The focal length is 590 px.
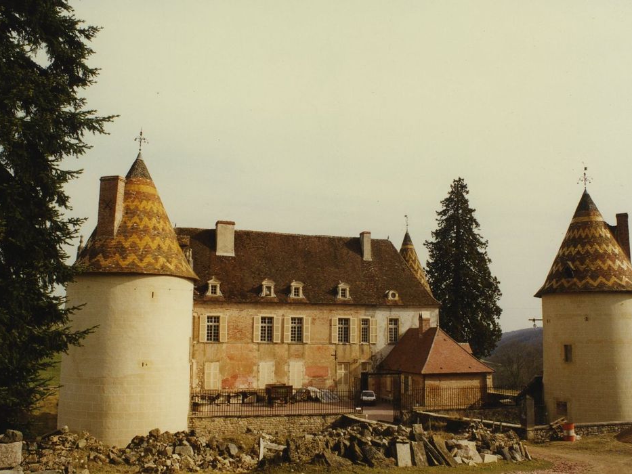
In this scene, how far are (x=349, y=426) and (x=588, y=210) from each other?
1478 centimetres

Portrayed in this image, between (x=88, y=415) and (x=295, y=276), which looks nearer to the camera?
(x=88, y=415)

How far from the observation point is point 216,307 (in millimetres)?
29568

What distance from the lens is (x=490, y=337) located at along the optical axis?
37.9 meters

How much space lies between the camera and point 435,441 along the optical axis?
17605 mm

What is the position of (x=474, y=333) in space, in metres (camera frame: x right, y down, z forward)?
(10.31, 6.28, 37.95)

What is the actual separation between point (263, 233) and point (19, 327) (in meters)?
21.4

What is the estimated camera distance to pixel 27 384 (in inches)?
538

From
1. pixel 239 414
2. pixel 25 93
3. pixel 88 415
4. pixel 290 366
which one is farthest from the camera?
pixel 290 366

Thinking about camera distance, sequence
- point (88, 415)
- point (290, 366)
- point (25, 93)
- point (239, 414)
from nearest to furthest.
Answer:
1. point (25, 93)
2. point (88, 415)
3. point (239, 414)
4. point (290, 366)

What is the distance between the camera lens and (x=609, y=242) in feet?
85.8

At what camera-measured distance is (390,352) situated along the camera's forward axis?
31.8m

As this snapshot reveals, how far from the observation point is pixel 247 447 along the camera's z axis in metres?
20.0

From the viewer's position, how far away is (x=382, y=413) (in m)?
25.7

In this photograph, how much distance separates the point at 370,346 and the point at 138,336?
14787mm

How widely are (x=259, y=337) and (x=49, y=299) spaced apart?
16931mm

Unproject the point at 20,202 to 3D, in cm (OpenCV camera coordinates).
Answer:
(-686, -79, 1382)

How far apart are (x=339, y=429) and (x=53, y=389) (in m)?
10.8

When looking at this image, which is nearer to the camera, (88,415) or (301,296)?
(88,415)

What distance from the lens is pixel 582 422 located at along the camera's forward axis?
79.8 ft

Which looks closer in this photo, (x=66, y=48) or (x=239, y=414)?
(x=66, y=48)

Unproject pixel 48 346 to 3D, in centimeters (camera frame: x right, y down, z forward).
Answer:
(-616, 252, 1369)

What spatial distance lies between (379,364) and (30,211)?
21802 mm
